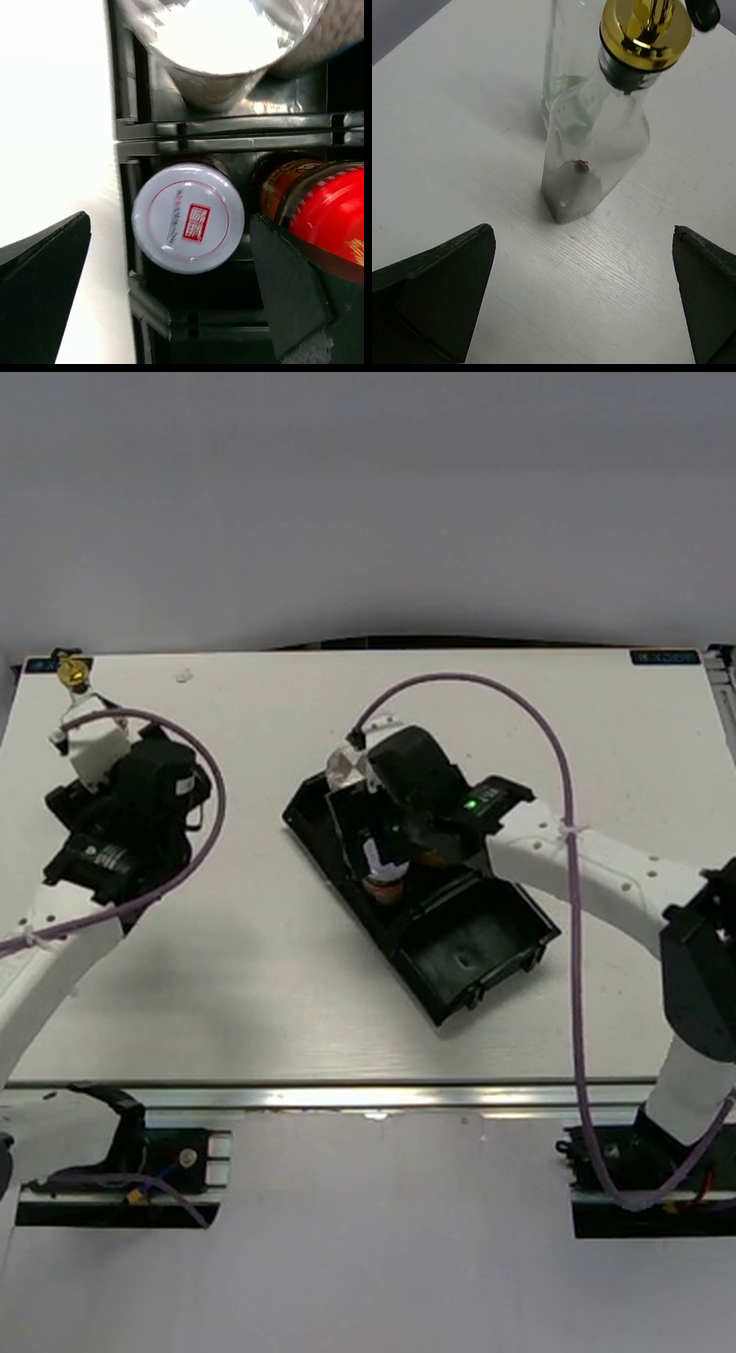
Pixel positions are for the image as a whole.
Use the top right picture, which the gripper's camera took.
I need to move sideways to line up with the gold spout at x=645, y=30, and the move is 2.4 cm right.
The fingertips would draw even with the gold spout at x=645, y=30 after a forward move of 3.8 cm.
